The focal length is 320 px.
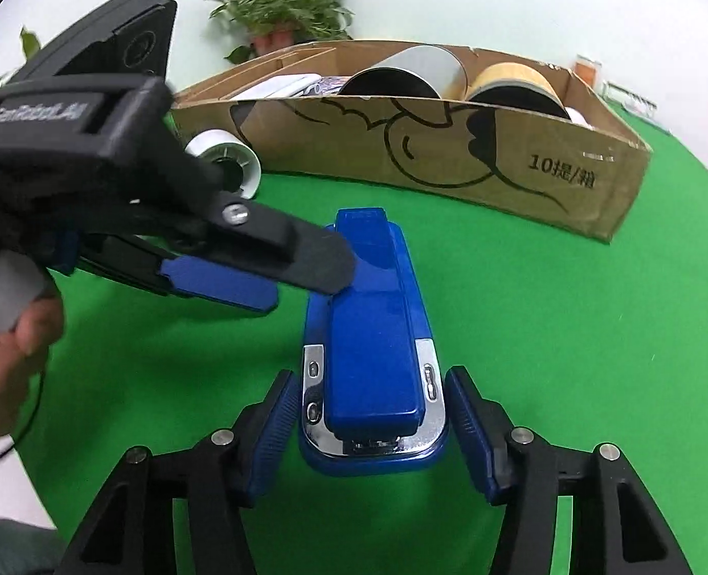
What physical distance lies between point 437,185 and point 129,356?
0.224m

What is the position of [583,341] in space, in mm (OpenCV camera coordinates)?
(117, 27, 129)

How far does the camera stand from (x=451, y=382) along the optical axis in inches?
4.03

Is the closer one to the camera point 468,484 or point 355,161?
point 468,484

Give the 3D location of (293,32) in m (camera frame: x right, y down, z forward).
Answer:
(-0.208, -0.826, 0.765)

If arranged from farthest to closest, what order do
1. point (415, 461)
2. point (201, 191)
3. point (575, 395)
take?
point (575, 395) > point (415, 461) > point (201, 191)

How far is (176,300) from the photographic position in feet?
0.556

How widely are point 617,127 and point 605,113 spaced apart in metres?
0.045

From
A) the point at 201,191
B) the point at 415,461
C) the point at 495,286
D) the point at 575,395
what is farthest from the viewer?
the point at 495,286

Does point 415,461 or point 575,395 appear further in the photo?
point 575,395

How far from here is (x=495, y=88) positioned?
145 millimetres

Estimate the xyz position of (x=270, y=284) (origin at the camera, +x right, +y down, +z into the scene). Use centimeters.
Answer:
(-4.3, -0.1, 15.8)

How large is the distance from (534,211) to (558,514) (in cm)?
17.8

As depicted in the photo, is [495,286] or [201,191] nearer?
[201,191]

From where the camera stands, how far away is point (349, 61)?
43.8 centimetres

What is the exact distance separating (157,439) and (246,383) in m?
0.056

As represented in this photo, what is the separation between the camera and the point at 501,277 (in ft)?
0.524

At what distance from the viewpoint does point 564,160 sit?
0.145 metres

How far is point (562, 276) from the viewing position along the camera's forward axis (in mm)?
156

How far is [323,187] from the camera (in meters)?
0.227

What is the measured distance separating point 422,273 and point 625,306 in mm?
130

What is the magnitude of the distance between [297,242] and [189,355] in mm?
103

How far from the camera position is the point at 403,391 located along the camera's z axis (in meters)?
0.088
